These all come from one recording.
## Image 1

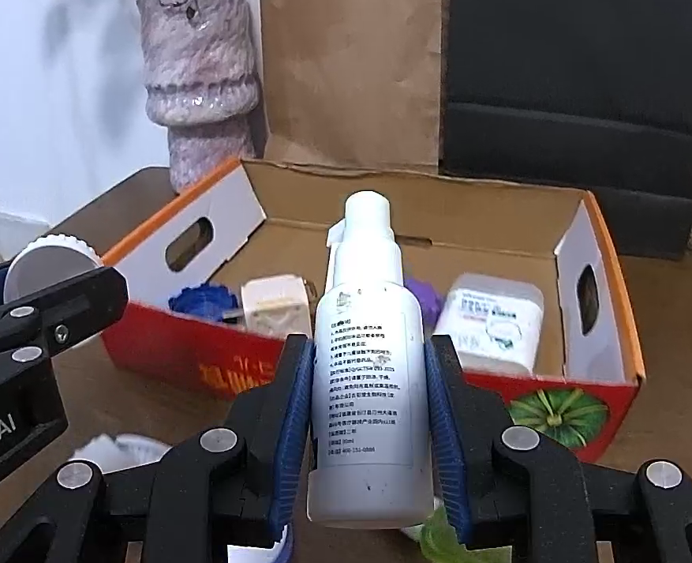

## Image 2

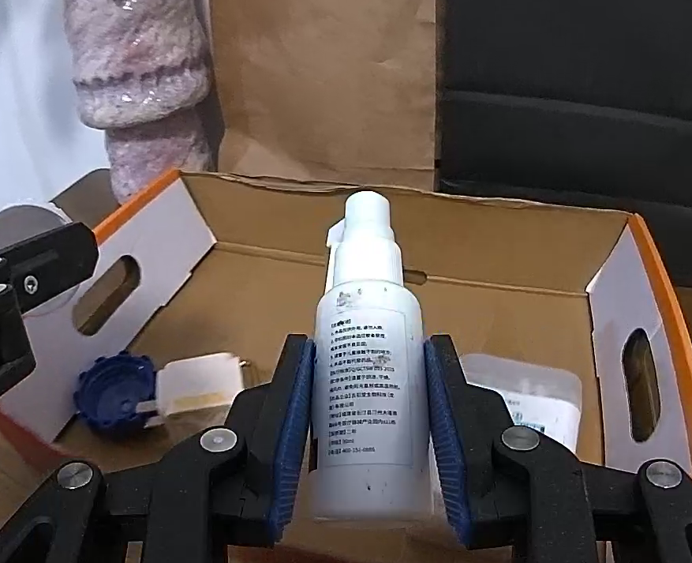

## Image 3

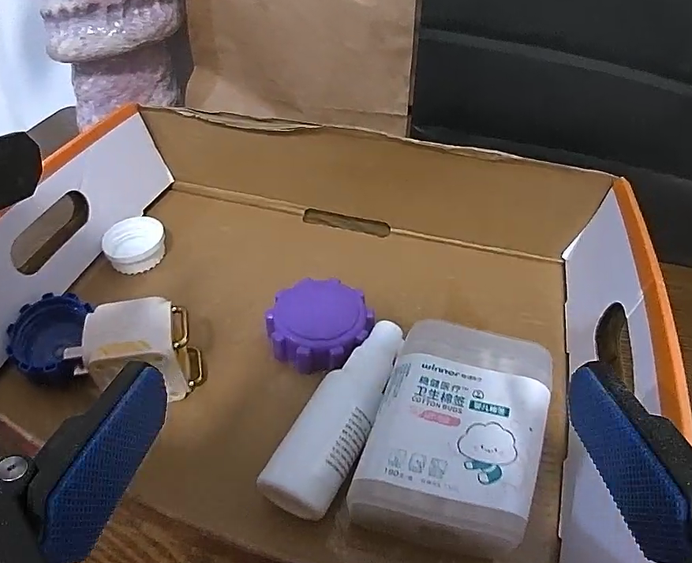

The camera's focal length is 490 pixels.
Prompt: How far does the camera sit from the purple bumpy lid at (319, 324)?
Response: Depth: 0.231 m.

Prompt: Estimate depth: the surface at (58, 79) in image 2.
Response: Somewhere near 0.504 m.

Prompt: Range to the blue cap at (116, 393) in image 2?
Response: Depth: 0.254 m.

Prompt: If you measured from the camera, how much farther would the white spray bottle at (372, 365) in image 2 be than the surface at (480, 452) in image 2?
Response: by 0.030 m

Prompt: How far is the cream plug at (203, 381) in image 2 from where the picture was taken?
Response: Around 0.219 m.

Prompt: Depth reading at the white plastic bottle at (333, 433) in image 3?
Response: It's about 0.178 m away.

